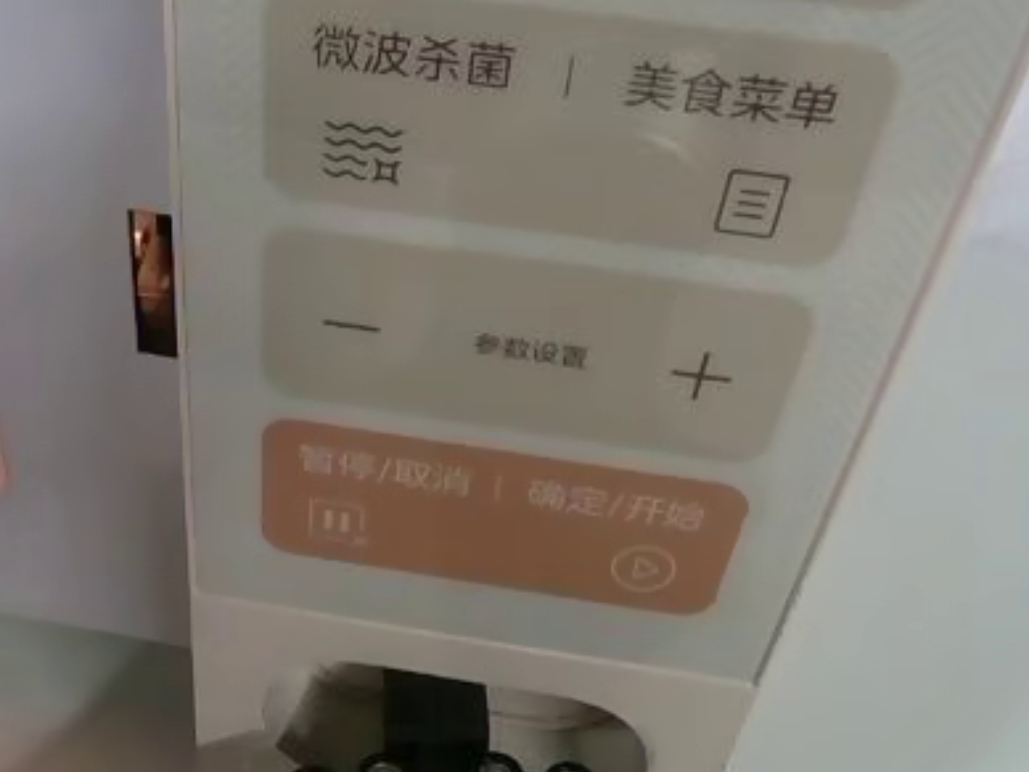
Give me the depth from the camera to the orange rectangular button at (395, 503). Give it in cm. 13.1 cm
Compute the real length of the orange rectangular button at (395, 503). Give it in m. 0.058 m
